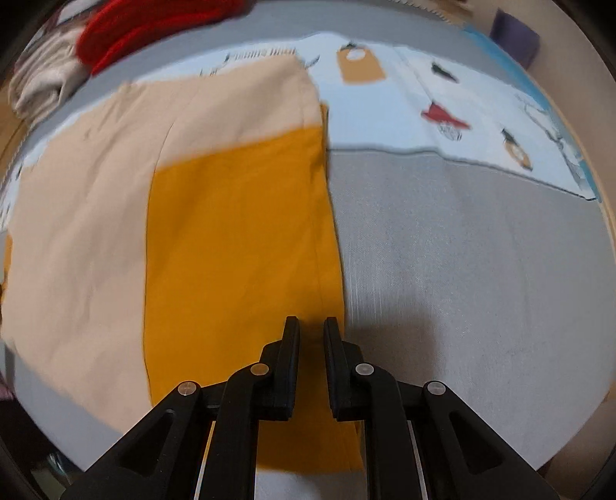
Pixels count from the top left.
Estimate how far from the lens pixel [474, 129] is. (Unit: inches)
8.5
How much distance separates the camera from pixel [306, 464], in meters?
0.103
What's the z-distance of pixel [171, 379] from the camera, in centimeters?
12.3
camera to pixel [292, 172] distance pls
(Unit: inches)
6.8
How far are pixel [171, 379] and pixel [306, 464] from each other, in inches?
4.0
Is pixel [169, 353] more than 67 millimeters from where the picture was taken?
Yes.
